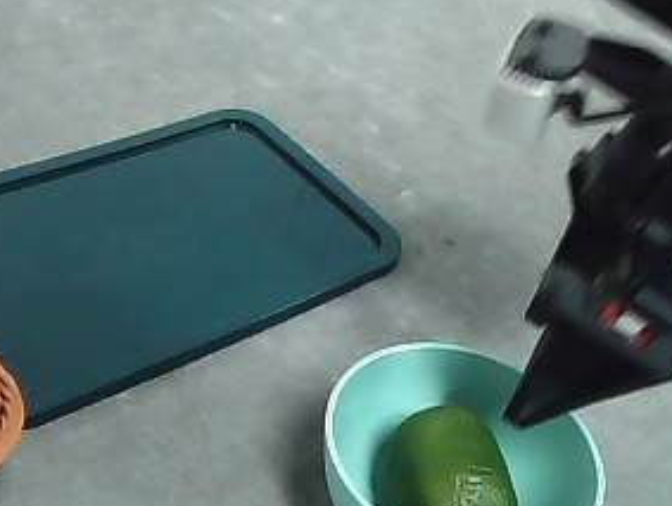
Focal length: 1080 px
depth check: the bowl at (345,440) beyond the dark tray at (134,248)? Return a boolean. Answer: false
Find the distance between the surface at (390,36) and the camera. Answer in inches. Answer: 32.5 inches
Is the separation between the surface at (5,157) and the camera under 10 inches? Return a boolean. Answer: false
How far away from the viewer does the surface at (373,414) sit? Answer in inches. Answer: 19.1 inches
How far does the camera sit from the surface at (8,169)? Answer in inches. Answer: 24.0 inches
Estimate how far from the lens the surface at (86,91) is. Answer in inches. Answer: 27.0 inches
